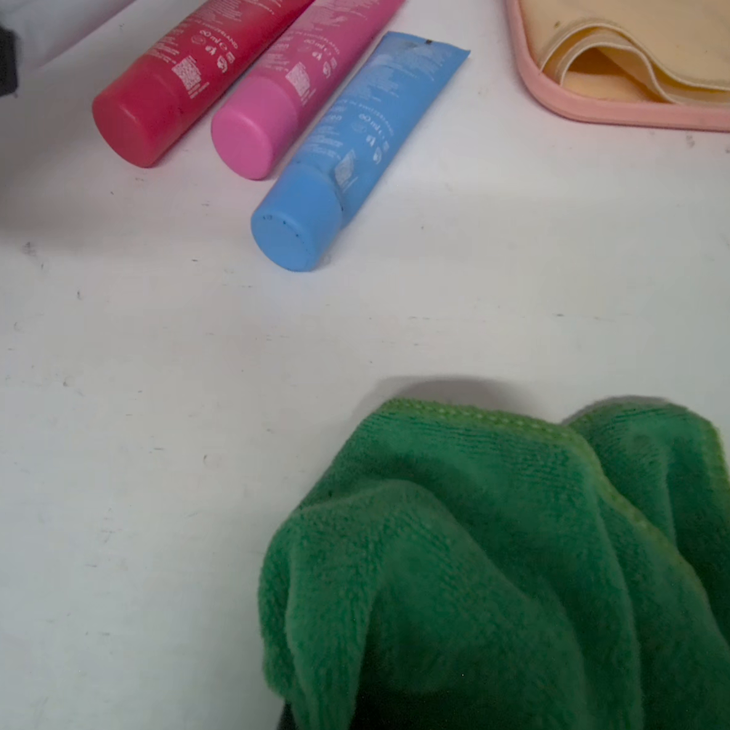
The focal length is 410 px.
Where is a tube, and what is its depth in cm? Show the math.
Position in the image: (314, 201)
Edges: (321, 121), (385, 167)
Apparent size = √((385 − 321)² + (167 − 121)²) = 79 px
Real size ≈ 3.0 cm
Distance = focal length × real size ÷ apparent size = 410 × 3.0 ÷ 79 = 15.6 cm
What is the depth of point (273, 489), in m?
0.130
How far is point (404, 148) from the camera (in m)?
0.186
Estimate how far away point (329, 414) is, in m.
0.139
